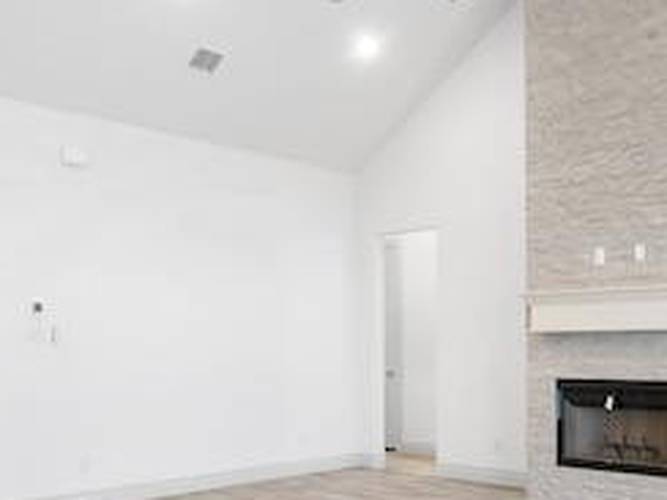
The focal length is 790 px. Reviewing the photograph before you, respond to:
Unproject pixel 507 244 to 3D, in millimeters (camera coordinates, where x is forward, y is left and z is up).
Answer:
(7366, -1585, 11)

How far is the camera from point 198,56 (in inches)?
255

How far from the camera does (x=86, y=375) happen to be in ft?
20.4

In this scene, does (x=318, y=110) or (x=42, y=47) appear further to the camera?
(x=318, y=110)

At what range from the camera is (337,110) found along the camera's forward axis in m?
7.81

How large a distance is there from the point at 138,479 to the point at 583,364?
3.76 meters

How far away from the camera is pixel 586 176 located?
6170mm

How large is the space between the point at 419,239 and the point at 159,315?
4.11 metres

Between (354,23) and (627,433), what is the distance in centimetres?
395

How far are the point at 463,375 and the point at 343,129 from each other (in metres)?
2.70

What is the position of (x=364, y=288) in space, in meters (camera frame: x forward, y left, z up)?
(8.64, -0.34, -0.45)

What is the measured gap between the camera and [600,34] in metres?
6.25

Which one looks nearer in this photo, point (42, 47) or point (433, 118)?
point (42, 47)

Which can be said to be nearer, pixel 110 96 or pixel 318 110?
pixel 110 96

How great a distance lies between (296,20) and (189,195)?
177 cm

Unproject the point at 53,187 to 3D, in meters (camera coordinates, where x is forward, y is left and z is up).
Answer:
(6.27, 2.19, 0.46)

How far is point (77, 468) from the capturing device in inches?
238

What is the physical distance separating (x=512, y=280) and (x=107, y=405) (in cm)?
374

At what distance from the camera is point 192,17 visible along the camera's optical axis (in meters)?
6.16

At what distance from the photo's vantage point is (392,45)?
729 centimetres

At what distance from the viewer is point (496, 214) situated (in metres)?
7.48
